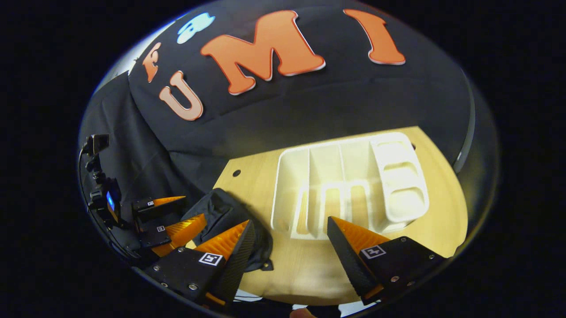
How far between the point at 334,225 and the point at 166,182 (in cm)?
111.2

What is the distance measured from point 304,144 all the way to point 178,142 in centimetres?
82.5

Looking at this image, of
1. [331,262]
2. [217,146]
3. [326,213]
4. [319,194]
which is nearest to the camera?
[331,262]

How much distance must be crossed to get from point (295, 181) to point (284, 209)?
12.0cm

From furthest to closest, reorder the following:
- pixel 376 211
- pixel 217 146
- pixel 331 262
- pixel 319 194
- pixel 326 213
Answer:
pixel 217 146
pixel 319 194
pixel 326 213
pixel 376 211
pixel 331 262

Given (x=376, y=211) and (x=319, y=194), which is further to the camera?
(x=319, y=194)

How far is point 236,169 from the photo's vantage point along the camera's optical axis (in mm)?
774

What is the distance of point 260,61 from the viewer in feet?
1.119

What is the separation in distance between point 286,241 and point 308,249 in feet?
0.243

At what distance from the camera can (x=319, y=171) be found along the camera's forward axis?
0.412 meters

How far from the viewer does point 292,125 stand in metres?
0.575

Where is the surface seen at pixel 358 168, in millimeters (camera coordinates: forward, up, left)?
(370, -19, -216)

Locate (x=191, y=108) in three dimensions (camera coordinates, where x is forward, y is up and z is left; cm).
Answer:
(54.3, 30.1, 45.2)

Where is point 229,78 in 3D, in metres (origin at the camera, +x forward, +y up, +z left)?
(0.406, 0.351, 0.200)

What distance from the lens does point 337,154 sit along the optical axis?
35.1 cm

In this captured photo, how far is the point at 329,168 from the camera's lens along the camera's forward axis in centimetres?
39.7

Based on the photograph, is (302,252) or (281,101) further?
(281,101)

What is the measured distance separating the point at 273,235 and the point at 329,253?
7.26 inches

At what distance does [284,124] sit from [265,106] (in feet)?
0.394

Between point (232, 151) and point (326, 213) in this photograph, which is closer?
point (326, 213)

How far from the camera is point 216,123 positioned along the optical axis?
0.615m

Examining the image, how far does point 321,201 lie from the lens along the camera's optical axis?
0.402 m

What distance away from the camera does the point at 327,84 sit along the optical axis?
38.6cm
